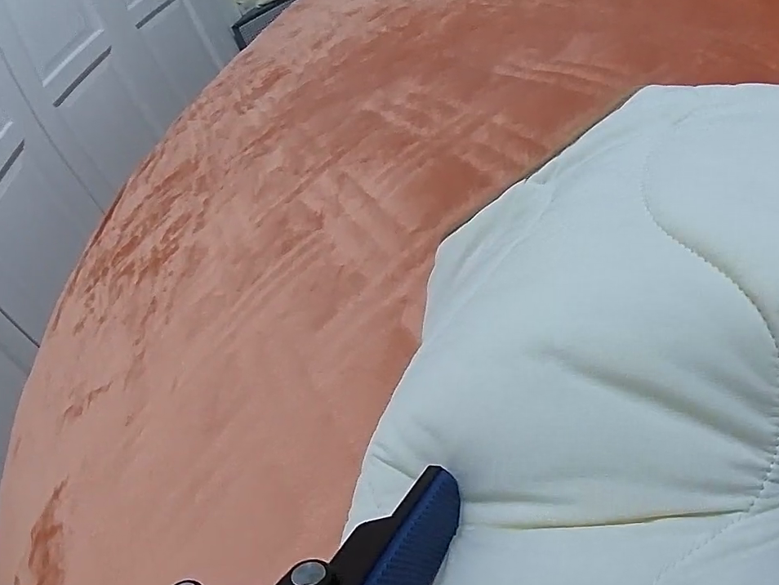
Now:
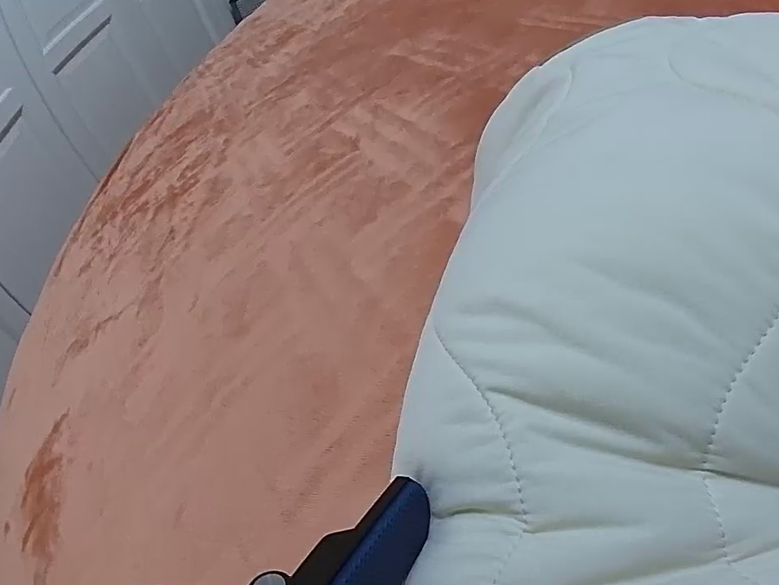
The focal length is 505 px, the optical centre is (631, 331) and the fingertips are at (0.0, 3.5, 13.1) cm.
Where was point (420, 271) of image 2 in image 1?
[371, 387]
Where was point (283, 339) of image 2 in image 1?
[251, 443]
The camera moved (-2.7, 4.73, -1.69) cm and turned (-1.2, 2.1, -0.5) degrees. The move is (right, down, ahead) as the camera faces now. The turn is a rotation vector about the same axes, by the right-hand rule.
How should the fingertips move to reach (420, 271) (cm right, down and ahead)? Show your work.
Same point in image 1: (371, 387)
Lens distortion: too large to triangulate
Depth ≈ 22.2 cm
Right of the camera ≈ -9.9 cm
Down from the camera ≈ -2.8 cm
From the fingertips = (right, down, depth) - fingertips = (-9.9, -2.8, 22.2) - (0.0, 3.5, 13.1) = (-9.9, -6.3, 9.1) cm
Would the fingertips close on that exact spot? no
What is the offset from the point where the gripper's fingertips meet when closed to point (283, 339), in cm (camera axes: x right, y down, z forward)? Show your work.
Same point in image 1: (251, 443)
Lens distortion: too large to triangulate
Depth ≈ 20.7 cm
Right of the camera ≈ -17.2 cm
Down from the camera ≈ 0.4 cm
From the fingertips = (right, down, depth) - fingertips = (-17.2, 0.4, 20.7) - (0.0, 3.5, 13.1) = (-17.2, -3.1, 7.6) cm
Would the fingertips close on that exact spot? no
